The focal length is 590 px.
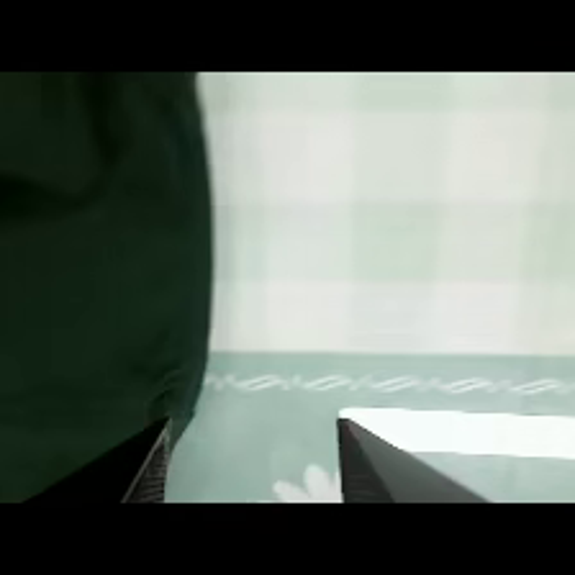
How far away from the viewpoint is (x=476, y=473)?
33.7 centimetres

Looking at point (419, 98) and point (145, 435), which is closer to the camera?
point (145, 435)

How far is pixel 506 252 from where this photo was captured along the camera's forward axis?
28.3 centimetres

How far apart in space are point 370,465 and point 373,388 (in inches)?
6.32

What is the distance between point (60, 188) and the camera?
0.27 m

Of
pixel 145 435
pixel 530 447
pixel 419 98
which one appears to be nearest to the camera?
pixel 145 435

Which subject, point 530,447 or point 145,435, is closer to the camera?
point 145,435

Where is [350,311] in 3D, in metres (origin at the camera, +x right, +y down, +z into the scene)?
(0.051, -0.004, 0.299)

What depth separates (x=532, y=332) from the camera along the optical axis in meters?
0.30

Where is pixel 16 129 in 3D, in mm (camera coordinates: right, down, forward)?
(-103, -85, 261)

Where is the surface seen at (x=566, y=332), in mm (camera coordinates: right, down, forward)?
(159, 6, 298)

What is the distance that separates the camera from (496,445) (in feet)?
1.08

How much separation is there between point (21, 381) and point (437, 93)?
25.1 centimetres

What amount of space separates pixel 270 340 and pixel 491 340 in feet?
0.37

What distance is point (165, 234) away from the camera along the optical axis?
282 mm

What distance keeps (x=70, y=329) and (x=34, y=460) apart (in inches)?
3.60

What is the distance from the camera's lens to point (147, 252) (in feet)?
0.94

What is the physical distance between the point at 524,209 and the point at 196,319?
0.543 feet

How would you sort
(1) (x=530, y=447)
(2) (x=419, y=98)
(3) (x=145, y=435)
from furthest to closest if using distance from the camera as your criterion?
(1) (x=530, y=447) > (2) (x=419, y=98) > (3) (x=145, y=435)

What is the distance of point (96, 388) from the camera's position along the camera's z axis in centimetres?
32.1

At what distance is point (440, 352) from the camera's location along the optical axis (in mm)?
307

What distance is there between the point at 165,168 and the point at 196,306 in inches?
2.76

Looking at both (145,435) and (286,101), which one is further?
(286,101)
